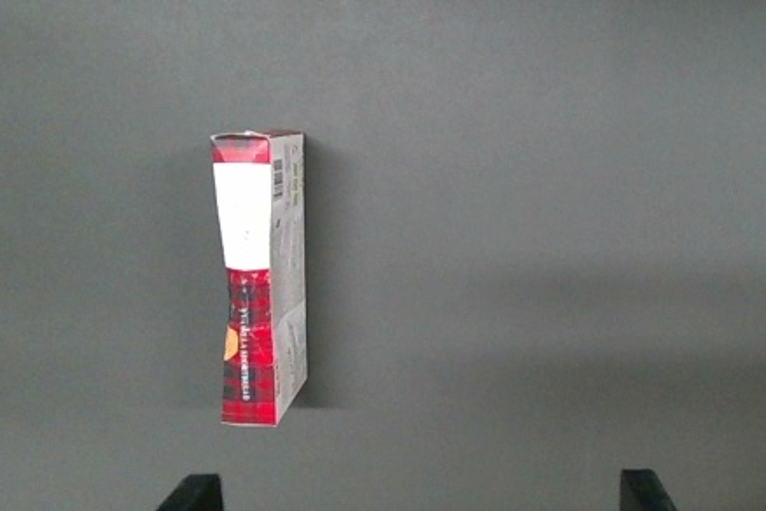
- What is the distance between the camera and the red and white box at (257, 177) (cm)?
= 43.7
